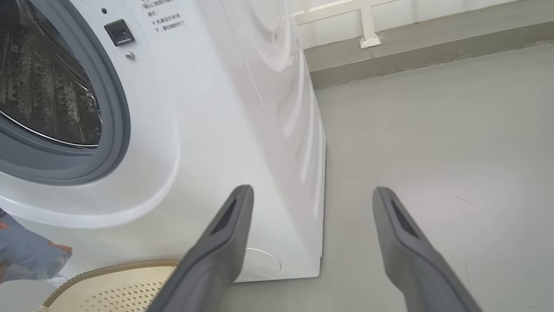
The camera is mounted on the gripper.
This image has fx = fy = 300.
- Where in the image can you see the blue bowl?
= not found
